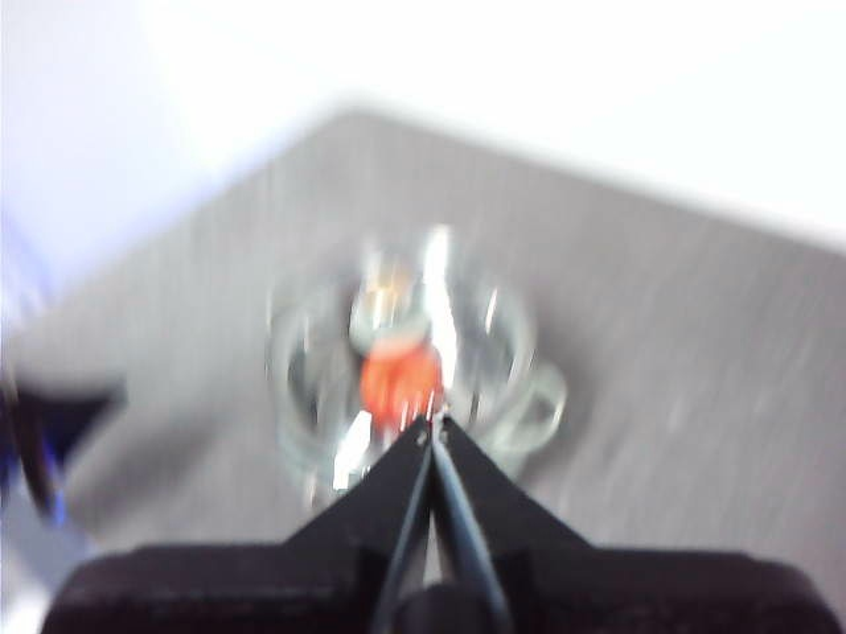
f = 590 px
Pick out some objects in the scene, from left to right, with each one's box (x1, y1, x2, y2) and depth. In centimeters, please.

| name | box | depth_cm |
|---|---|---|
| clear glass bowl | [267, 227, 567, 503] | 59.4 |
| red ball | [360, 345, 443, 431] | 53.3 |

